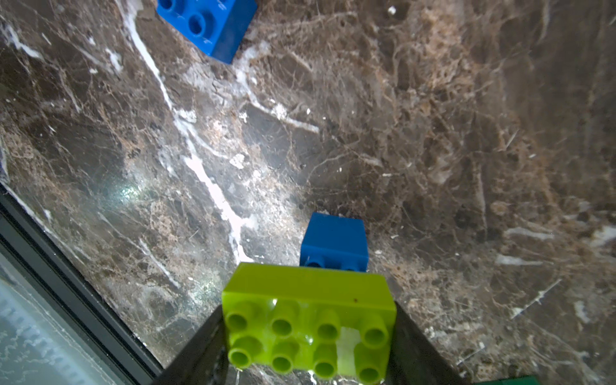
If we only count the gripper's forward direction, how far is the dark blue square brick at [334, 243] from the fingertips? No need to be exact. ~2 cm
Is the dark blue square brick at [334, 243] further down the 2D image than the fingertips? no
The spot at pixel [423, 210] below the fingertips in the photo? no
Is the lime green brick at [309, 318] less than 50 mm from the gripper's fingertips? yes
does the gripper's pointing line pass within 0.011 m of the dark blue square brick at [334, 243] no
